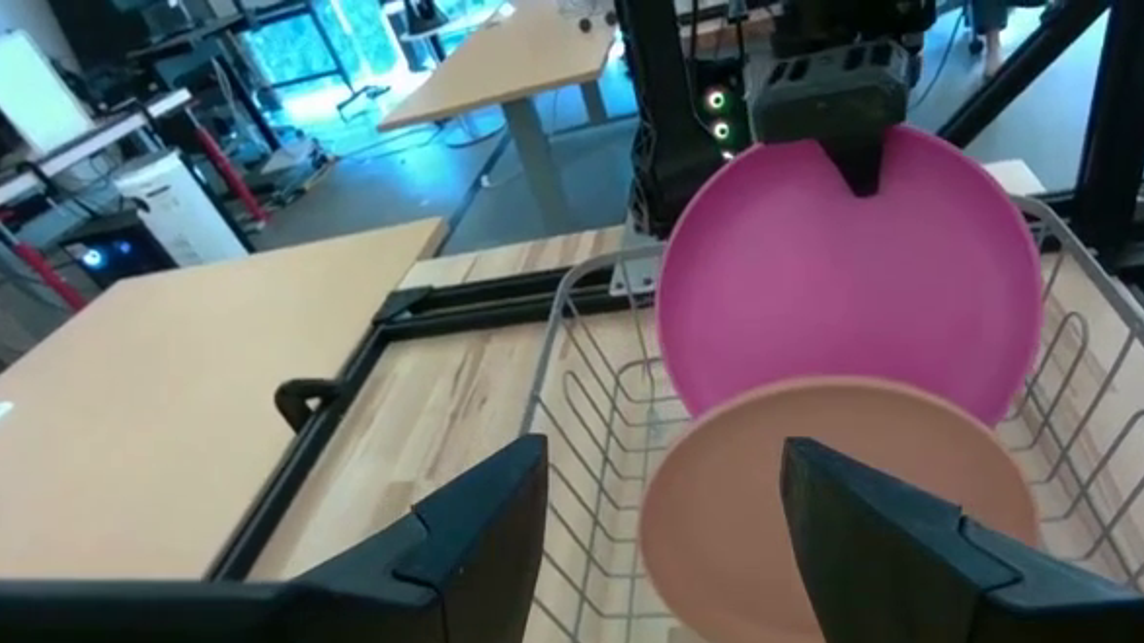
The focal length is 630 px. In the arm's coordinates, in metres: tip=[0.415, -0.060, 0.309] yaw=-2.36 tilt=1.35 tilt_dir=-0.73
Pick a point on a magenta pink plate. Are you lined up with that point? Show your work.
Magenta pink plate: at (827, 281)
Going straight down, the gripper lands: below the picture
Error right in the picture: about 0.087 m
Error up in the picture: about 0.241 m
Picture right, in the arm's axes = (cos(yaw), sin(yaw)) = (cos(-2.36), sin(-2.36)) = (-0.710, -0.704)
Picture up, in the arm's axes = (-sin(yaw), cos(yaw)) = (0.704, -0.710)
Move = error right * picture right + error up * picture up = 0.087 * (-0.710, -0.704) + 0.241 * (0.704, -0.710) = (0.108, -0.232) m
Goal = tip + move = (0.415, -0.060) + (0.108, -0.232) = (0.523, -0.292) m
Distance to move = sqrt(0.108^2 + (-0.232)^2) = 0.256 m
Lined up (within 0.02 m)? 0.256 >= 0.02, so no
